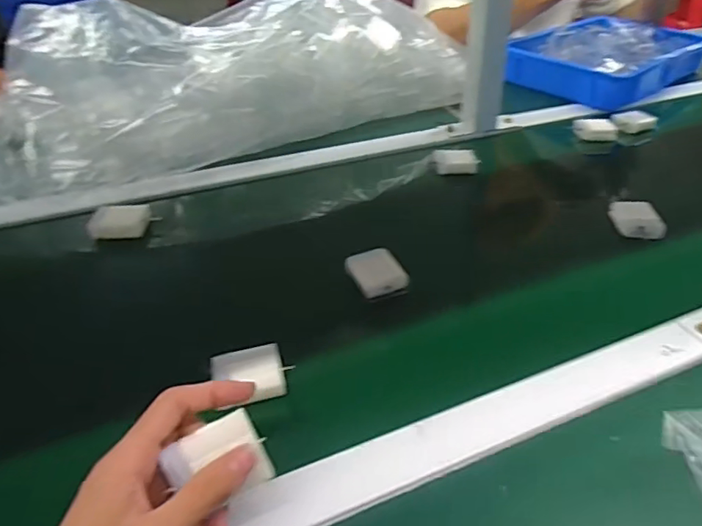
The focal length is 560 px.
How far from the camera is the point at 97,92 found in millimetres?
845

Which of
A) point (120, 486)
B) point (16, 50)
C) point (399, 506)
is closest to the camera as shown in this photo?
point (120, 486)

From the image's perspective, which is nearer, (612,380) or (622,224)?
(612,380)

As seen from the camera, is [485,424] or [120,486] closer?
[120,486]

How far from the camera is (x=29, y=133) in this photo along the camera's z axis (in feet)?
2.039

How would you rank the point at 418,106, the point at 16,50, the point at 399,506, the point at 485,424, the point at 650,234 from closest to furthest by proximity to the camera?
the point at 399,506 → the point at 485,424 → the point at 650,234 → the point at 16,50 → the point at 418,106

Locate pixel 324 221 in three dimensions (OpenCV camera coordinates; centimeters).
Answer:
(-3.6, -5.9, 80.0)

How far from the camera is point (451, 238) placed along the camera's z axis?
2.757ft

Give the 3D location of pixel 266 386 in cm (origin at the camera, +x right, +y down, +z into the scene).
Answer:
(-5.9, 8.7, 41.0)

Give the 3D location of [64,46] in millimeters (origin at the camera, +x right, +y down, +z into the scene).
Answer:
(-336, -257, 688)

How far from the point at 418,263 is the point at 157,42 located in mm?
458

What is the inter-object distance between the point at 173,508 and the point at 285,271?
1.553ft

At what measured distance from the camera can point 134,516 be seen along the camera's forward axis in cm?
28.5

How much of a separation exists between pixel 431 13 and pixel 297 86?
44.9cm

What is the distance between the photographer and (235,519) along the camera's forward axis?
33.1 centimetres

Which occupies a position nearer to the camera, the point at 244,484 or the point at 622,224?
the point at 244,484

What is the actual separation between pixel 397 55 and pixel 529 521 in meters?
0.621

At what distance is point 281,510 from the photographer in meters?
0.342

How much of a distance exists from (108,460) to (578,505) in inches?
11.22

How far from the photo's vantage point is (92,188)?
2.093 feet

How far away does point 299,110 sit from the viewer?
72.8 cm

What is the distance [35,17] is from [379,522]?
70.7 centimetres

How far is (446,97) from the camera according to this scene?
842 mm
